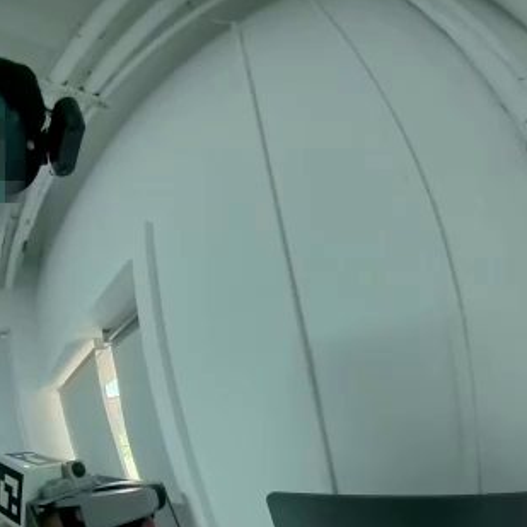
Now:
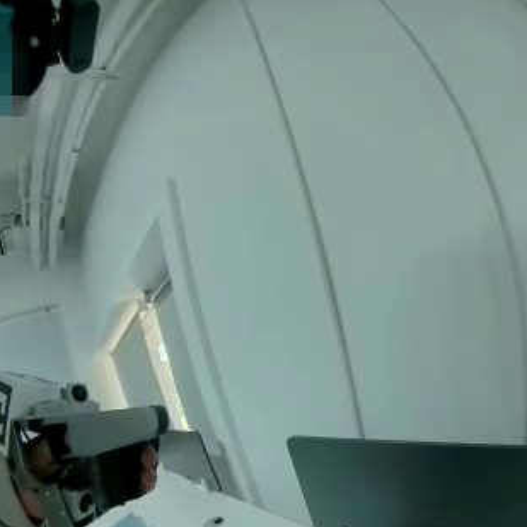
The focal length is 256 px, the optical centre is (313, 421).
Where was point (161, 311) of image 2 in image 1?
[118, 350]
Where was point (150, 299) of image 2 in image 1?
[109, 338]
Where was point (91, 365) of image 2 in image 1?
[36, 400]
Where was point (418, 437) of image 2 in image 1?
[386, 488]
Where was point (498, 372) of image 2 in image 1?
[454, 431]
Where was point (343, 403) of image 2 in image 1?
[315, 457]
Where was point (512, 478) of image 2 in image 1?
[473, 520]
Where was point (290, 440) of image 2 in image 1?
[270, 496]
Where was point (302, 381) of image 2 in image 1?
[275, 437]
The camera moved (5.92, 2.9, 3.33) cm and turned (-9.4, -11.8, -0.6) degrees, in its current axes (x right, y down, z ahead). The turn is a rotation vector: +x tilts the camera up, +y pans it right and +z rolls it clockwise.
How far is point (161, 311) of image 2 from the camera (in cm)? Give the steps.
Match in image 1: (118, 350)
Lens distortion: too large to triangulate
Depth by eye: about 124.1 cm
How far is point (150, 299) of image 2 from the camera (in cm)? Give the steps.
Match in image 1: (109, 338)
Lens distortion: too large to triangulate
Depth by eye: about 122.2 cm
